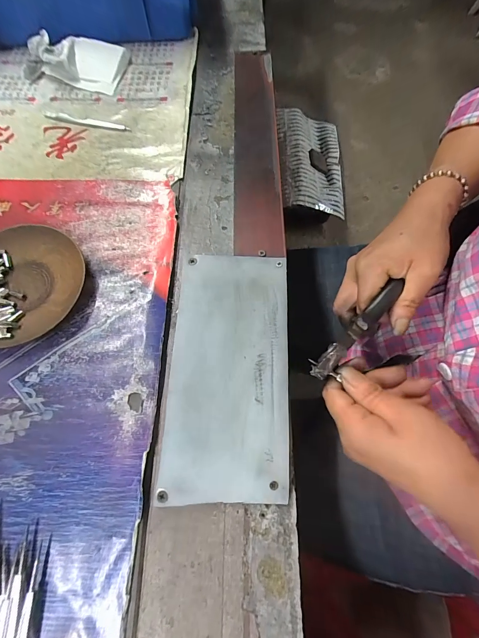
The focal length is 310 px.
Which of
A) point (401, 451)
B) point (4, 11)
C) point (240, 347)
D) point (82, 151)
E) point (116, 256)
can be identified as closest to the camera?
point (401, 451)

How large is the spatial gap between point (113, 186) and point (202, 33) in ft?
0.874

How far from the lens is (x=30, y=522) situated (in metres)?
0.213

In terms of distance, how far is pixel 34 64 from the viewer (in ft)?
1.244

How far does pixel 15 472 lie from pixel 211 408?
0.150 m

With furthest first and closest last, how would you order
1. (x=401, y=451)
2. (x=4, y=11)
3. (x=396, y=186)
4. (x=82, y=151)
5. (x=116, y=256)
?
1. (x=396, y=186)
2. (x=4, y=11)
3. (x=82, y=151)
4. (x=116, y=256)
5. (x=401, y=451)

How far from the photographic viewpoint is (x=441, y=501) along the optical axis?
19.2cm

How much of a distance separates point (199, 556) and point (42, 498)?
4.67 inches

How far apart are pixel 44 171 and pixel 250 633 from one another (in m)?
0.442

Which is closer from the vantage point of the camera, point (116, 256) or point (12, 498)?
point (12, 498)

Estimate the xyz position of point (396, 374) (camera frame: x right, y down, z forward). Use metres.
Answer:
(0.130, 0.046, 0.253)

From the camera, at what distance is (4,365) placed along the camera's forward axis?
25.4 cm

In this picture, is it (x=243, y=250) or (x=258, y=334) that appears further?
(x=243, y=250)

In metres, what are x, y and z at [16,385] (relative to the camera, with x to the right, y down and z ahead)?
(-0.180, 0.054, 0.248)

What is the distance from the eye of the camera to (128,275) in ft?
0.932

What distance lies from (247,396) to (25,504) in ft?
0.570

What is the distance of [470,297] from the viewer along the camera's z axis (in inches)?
9.31

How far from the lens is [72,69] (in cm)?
37.8

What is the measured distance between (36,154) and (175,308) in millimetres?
251

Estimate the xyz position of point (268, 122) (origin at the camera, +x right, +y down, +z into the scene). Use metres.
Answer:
(0.033, -0.225, 0.351)

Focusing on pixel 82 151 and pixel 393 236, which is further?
pixel 82 151

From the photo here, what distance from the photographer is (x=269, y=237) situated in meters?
0.498

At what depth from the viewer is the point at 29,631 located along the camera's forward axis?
0.621ft
